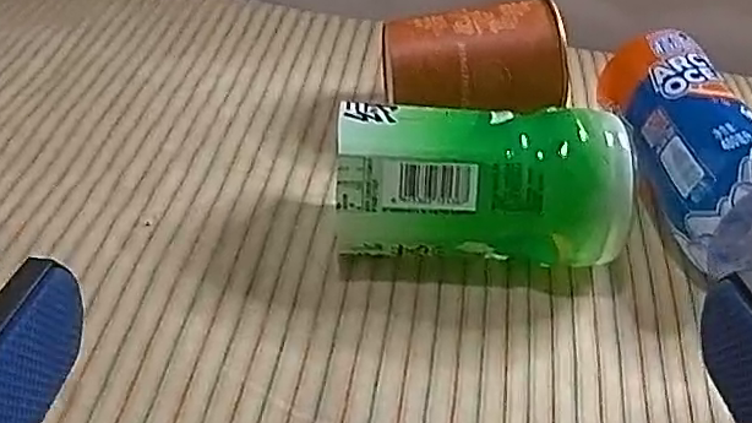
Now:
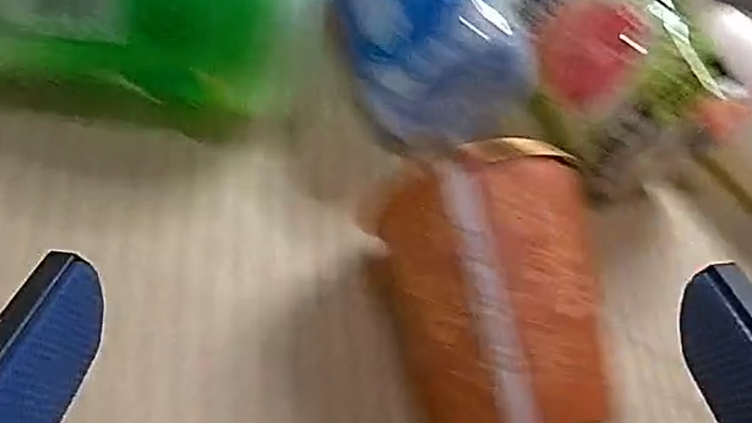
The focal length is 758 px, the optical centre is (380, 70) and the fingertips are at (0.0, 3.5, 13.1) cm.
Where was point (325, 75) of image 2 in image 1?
[648, 228]
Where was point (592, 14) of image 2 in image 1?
out of view
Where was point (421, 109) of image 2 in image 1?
[730, 250]
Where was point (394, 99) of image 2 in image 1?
[707, 244]
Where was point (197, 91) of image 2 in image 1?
[549, 251]
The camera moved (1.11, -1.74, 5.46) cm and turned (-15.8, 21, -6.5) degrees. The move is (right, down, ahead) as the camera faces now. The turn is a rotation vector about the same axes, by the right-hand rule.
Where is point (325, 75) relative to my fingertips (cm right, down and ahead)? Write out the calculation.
Same point in image 1: (648, 228)
Lens distortion: too large to triangulate
Estimated depth ≈ 31.1 cm
Right of the camera = (x − centre x) × depth / focal length = (325 − 380) × 31.1 / 758 = -2.3 cm
Down from the camera = (y − centre y) × depth / focal length = (75 − 70) × 31.1 / 758 = 0.2 cm
From the fingertips = (right, down, depth) − fingertips = (-2.3, 0.2, 31.1) − (0.0, 3.5, 13.1) = (-2.3, -3.3, 18.0) cm
Between the fingers? no
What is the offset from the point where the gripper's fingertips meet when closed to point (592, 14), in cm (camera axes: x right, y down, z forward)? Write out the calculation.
Same point in image 1: out of view, so can't triangulate
Estimated depth ≈ 31.2 cm
Right of the camera ≈ 9.0 cm
Down from the camera ≈ -2.4 cm
From the fingertips = (right, down, depth) − fingertips = (9.0, -2.4, 31.2) − (0.0, 3.5, 13.1) = (9.0, -5.9, 18.1) cm
Between the fingers? no
